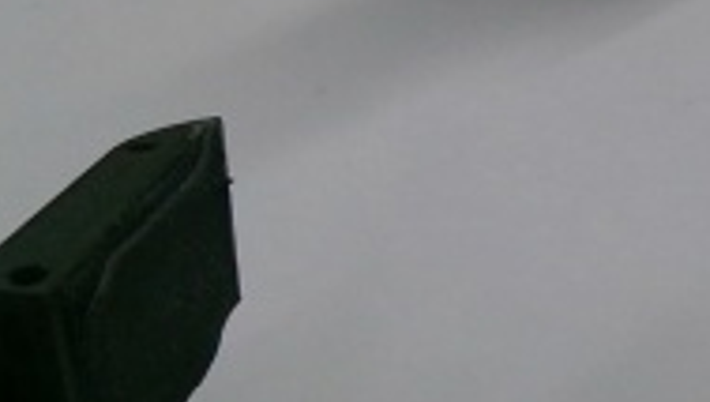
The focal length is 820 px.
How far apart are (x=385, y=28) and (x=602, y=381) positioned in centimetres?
14.7

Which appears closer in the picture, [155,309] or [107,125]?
[155,309]

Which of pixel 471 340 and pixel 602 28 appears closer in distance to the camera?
pixel 471 340

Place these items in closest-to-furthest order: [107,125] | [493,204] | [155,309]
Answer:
[155,309], [493,204], [107,125]

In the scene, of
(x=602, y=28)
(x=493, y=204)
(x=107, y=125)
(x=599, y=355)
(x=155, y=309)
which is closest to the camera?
(x=155, y=309)

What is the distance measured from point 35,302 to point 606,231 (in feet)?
0.525

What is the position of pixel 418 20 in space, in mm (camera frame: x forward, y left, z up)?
(276, -22, 61)

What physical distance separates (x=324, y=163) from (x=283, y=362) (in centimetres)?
6.4

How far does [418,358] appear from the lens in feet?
0.588

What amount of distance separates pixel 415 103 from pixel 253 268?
75 mm

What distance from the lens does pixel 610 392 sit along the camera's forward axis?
0.170m

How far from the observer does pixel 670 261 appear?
0.195m

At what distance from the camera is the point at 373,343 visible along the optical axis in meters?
0.183

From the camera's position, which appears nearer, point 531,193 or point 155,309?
point 155,309

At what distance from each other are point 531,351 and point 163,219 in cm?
11.4

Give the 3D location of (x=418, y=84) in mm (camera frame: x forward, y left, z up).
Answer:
(250, -20, 36)

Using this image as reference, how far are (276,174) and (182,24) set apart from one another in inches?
3.19

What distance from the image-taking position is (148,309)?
0.084 m

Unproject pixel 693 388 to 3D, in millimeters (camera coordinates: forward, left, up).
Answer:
(169, -73, -41)

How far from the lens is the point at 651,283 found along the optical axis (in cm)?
19.1

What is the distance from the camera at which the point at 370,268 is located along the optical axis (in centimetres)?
19.9

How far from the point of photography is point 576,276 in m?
0.194

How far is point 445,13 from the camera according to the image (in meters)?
0.280
